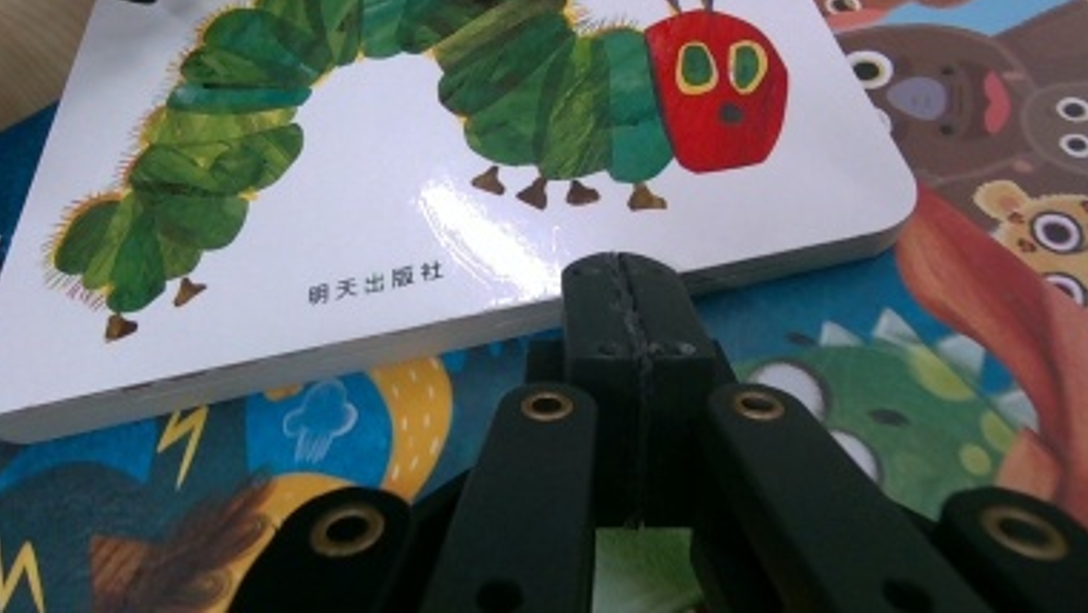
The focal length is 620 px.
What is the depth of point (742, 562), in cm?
6.3
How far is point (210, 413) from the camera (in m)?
0.122
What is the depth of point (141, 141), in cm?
13.3
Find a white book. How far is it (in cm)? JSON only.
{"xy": [691, 104], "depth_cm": 11.0}
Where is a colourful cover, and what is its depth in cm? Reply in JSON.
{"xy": [974, 382], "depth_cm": 10.0}
